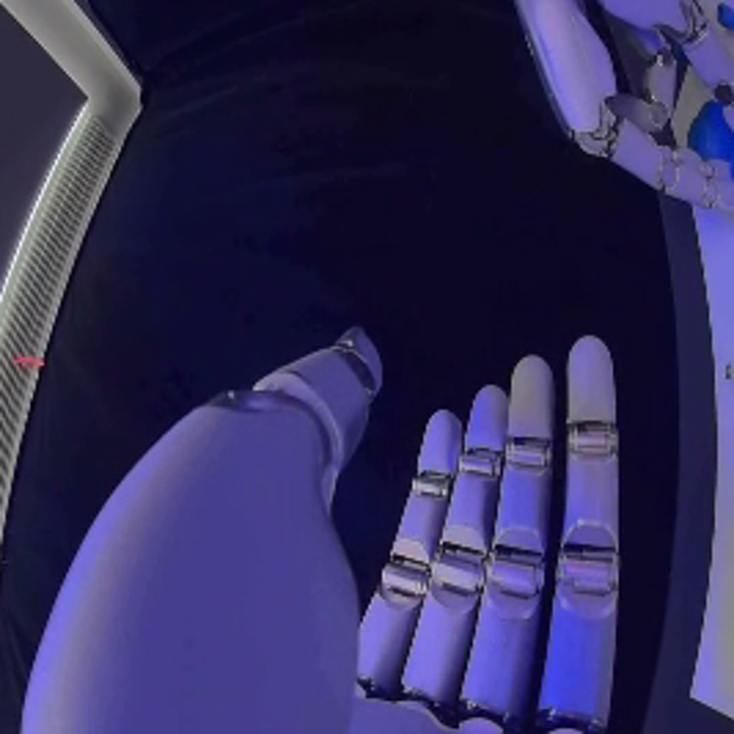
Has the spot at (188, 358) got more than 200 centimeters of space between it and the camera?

No

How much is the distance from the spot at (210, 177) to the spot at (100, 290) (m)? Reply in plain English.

In the real scene, the spot at (210, 177) and the spot at (100, 290) are separated by 0.468 meters, point to point.

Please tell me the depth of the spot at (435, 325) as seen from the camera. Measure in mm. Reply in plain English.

Looking through the camera, the spot at (435, 325) is about 701 millimeters away.

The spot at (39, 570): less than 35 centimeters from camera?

No

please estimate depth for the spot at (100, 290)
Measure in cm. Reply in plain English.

The distance between the lens and the spot at (100, 290) is 104.8 centimeters.

